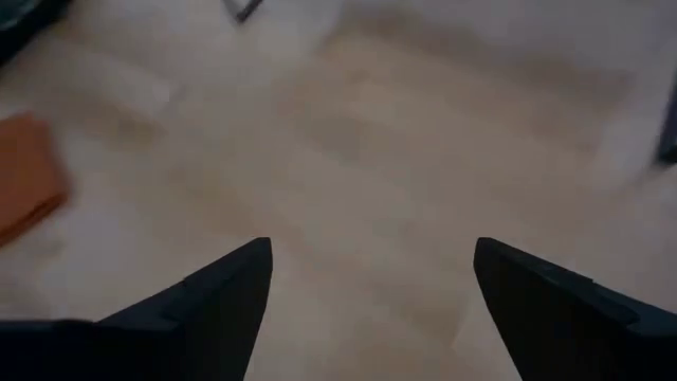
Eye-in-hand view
farther from viewpoint the point at x=467, y=364 vs the point at x=109, y=180	The point at x=109, y=180
depth to the point at x=258, y=89	13 inches
the point at x=372, y=307 to the point at x=258, y=89 dist	9 inches
distance camera to the point at x=318, y=92	13 inches
the point at x=573, y=164/the point at x=117, y=96 closer to camera	The point at x=573, y=164
the point at x=372, y=307 camera distance	9 inches
real distance the point at x=318, y=92 to the point at x=573, y=164	9 inches
